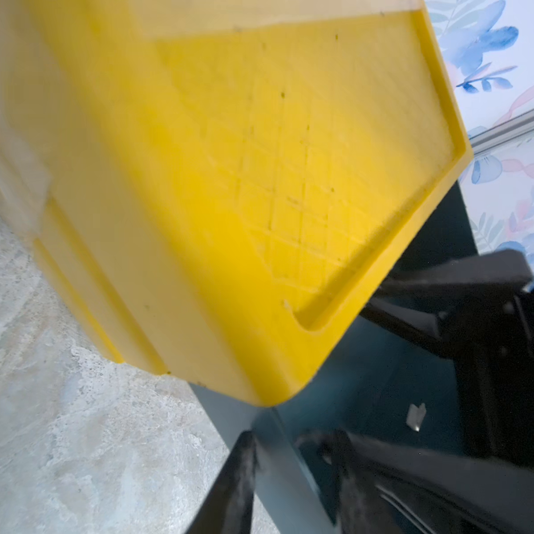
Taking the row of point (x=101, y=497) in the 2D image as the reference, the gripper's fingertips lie above it.
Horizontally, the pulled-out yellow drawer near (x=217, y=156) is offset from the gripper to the left.
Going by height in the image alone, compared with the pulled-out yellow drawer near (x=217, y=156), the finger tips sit lower.
